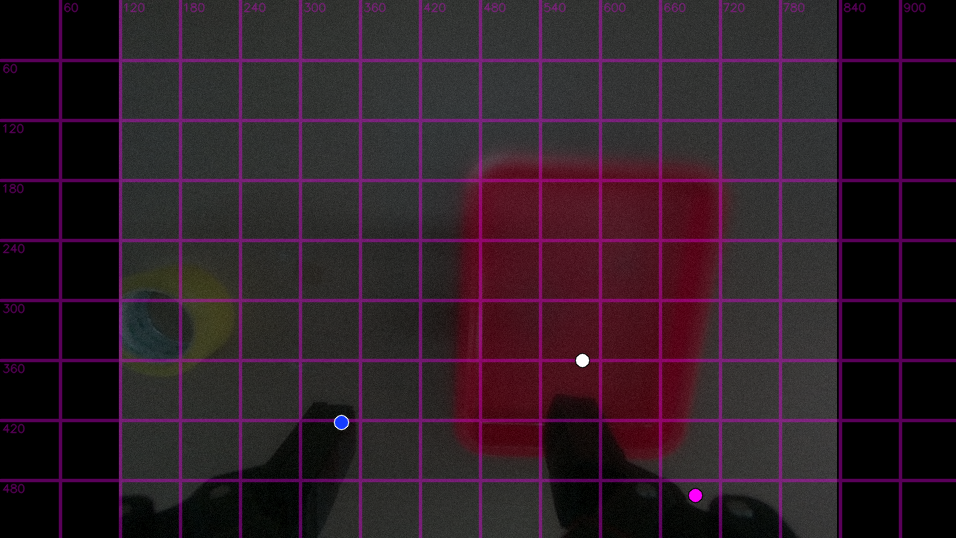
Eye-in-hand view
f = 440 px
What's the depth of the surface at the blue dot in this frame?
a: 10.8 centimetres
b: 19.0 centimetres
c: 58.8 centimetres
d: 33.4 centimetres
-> b: 19.0 centimetres
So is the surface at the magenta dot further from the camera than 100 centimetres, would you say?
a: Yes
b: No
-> b: No
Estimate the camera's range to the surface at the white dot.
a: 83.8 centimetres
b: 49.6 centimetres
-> b: 49.6 centimetres
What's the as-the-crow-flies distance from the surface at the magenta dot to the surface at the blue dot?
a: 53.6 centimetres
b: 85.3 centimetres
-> a: 53.6 centimetres
